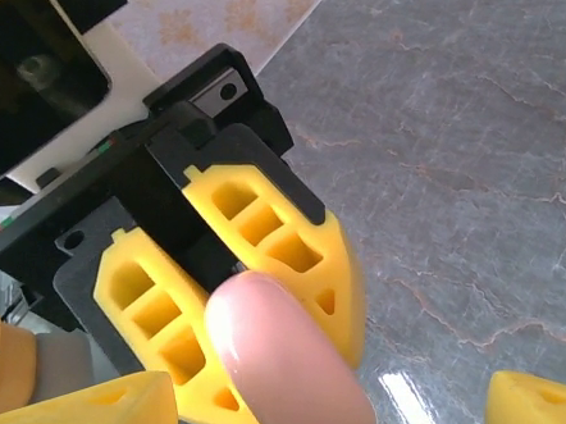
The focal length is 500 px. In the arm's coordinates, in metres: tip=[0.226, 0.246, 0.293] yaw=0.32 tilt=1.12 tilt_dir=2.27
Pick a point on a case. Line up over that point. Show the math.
Case: pixel (292, 370)
Going straight down, the gripper lands at: (351, 399)
Offset right in the picture ~ -0.007 m
Offset up in the picture ~ 0.005 m
Picture right, in the arm's axes = (cos(yaw), sin(yaw)) = (cos(0.32), sin(0.32)) = (0.949, 0.315)
Picture up, in the arm's axes = (-sin(yaw), cos(yaw)) = (-0.315, 0.949)
Move = offset right * picture right + offset up * picture up = -0.007 * (0.949, 0.315) + 0.005 * (-0.315, 0.949) = (-0.008, 0.003) m
Goal = tip + move = (0.226, 0.246) + (-0.008, 0.003) = (0.218, 0.249) m
Length of the move = sqrt((-0.008)**2 + 0.003**2) = 0.009 m
Lined up to begin with (within 0.02 m)? 0.009 < 0.02, so yes
